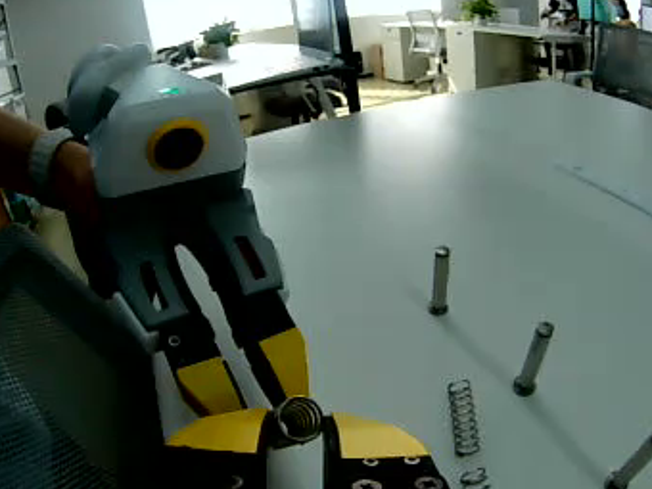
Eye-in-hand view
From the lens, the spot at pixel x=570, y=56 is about 3.12 m away.
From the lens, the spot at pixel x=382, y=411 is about 0.25 m away.
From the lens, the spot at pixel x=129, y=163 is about 0.16 m away.
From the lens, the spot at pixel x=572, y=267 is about 0.34 m away.
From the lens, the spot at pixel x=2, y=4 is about 2.16 m away.
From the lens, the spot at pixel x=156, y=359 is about 0.30 m away.
